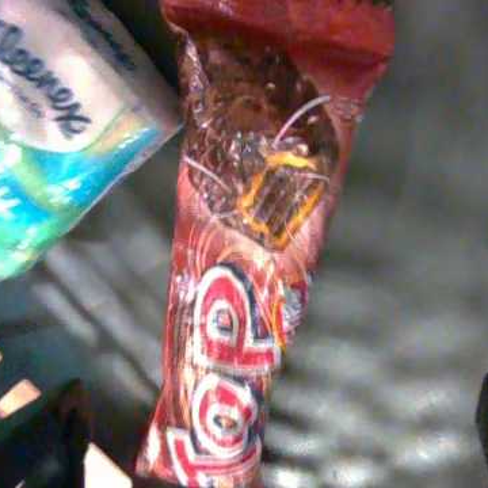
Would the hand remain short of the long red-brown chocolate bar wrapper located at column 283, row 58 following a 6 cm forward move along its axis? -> no
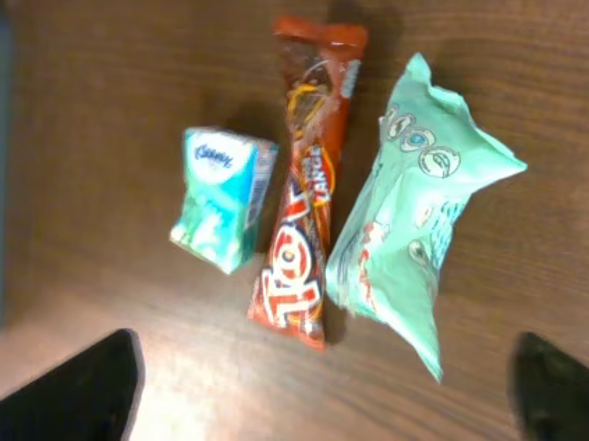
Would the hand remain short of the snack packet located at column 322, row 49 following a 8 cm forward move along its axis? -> yes
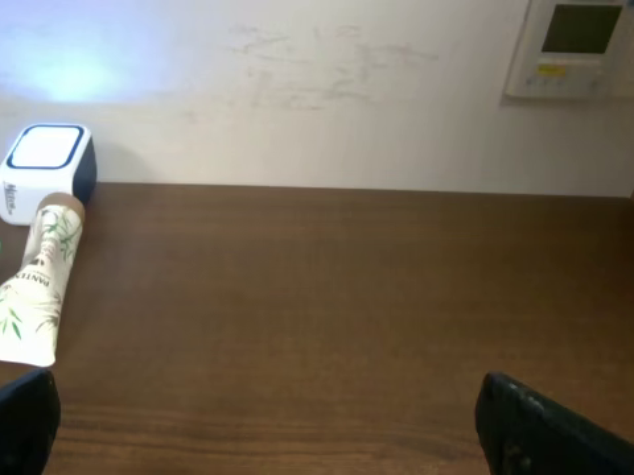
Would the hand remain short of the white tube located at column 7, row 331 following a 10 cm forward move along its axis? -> yes
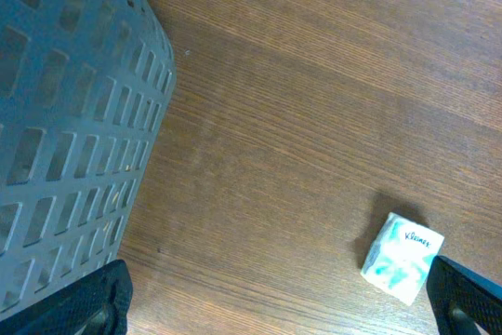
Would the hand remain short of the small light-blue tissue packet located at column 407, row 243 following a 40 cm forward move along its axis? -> no
